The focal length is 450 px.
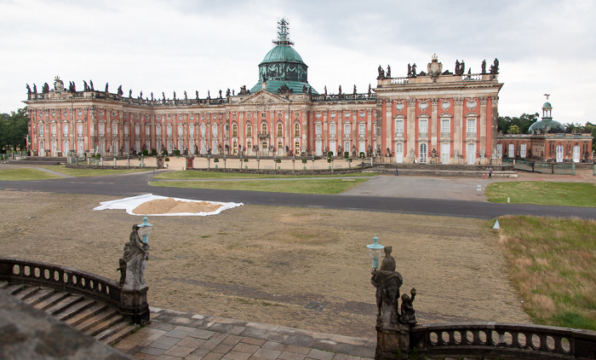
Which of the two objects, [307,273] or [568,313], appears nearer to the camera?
[568,313]

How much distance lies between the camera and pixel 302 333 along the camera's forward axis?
11.8m

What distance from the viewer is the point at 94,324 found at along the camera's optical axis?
12172 millimetres

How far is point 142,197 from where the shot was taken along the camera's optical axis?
1437 inches

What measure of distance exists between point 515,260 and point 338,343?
11.1 meters

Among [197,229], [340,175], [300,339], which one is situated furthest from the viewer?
[340,175]

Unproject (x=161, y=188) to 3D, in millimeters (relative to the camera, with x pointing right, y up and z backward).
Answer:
(-13526, -801, -44344)

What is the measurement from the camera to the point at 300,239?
75.8 feet

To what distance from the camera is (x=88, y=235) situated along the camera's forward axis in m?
23.9

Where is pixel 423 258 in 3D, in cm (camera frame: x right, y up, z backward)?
(546, -339, -1948)

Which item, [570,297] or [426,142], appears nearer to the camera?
[570,297]

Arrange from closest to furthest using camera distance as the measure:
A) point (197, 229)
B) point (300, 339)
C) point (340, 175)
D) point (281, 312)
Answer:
point (300, 339) < point (281, 312) < point (197, 229) < point (340, 175)

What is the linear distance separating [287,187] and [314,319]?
3270 cm

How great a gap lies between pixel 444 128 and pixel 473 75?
8.18 metres

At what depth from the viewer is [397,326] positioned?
408 inches

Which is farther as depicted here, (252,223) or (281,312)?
(252,223)

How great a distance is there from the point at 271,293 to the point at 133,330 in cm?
485

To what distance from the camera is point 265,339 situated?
11.4 meters

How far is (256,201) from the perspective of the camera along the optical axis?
35750 millimetres

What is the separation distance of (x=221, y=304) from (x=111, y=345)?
370 centimetres

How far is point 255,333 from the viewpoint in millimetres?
11719

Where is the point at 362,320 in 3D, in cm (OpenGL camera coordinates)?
(189, -412, -1317)

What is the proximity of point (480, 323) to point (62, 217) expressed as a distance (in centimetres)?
2674
